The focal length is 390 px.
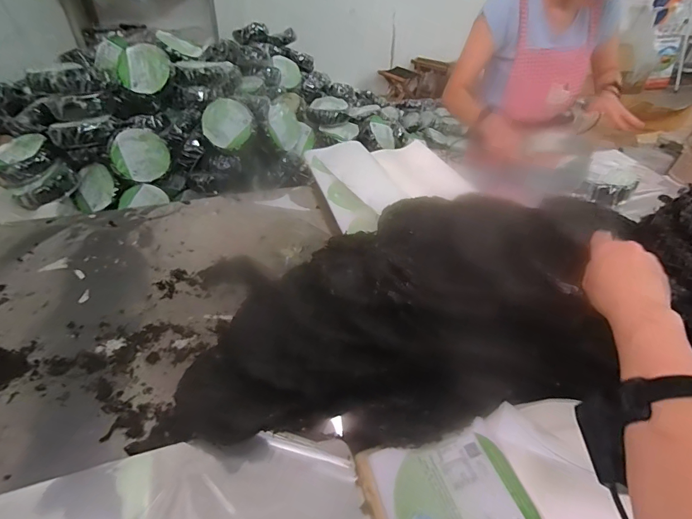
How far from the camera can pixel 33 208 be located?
43.27 inches

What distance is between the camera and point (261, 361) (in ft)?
1.759

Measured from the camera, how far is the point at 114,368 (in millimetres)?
580

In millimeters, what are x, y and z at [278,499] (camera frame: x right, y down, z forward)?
(-82, 291, 476)

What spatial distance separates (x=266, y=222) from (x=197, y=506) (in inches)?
20.90

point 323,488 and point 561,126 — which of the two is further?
point 561,126

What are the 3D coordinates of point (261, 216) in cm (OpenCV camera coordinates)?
(-18.5, -9.5, 86.7)

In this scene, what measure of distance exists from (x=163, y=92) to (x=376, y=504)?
1.359m

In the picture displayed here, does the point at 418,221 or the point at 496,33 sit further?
the point at 496,33

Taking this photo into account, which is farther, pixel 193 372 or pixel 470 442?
pixel 193 372

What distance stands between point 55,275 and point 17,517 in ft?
1.387

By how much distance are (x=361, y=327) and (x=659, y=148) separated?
128.4cm

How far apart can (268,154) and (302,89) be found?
52.4cm

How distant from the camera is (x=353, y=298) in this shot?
53.0cm

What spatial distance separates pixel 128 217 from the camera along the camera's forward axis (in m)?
0.868

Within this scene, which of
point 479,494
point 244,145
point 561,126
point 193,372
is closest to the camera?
point 479,494

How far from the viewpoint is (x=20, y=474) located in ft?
1.562

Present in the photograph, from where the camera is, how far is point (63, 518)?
43.5 cm

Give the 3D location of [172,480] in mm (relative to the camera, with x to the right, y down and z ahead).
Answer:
(-200, 256, 460)

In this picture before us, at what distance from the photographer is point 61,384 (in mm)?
565

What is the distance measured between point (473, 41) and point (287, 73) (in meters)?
1.087

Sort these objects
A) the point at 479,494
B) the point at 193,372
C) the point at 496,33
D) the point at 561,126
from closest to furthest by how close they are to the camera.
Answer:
the point at 479,494, the point at 193,372, the point at 496,33, the point at 561,126

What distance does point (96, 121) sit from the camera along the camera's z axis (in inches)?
43.63
